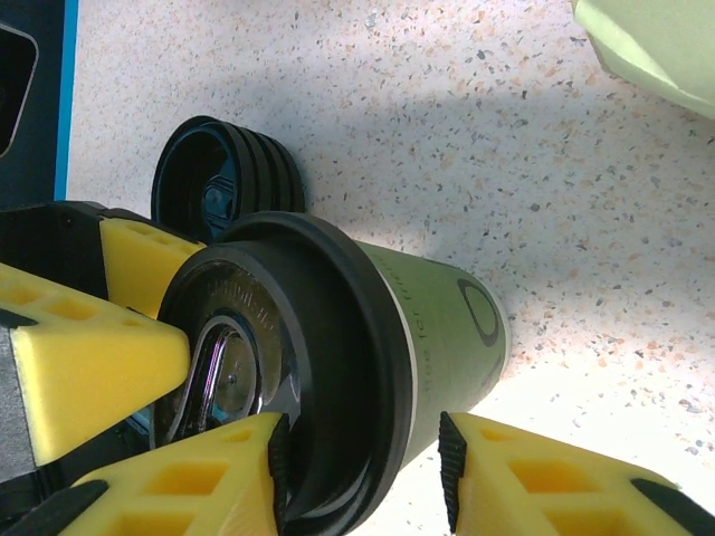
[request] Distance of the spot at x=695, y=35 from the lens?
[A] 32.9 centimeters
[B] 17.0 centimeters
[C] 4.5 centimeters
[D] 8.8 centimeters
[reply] [D]
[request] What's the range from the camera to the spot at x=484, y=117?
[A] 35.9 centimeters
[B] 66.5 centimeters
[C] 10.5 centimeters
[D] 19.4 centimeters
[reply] [D]
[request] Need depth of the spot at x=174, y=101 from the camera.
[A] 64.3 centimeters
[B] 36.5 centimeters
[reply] [B]
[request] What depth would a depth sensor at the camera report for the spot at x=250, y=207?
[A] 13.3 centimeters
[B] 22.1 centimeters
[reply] [B]
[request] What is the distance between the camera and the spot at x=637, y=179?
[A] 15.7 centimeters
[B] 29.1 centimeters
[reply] [A]
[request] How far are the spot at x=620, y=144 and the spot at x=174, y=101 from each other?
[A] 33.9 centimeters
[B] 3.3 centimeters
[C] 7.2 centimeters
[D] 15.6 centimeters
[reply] [A]
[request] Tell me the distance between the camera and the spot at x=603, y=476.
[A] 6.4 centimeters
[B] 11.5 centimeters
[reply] [A]
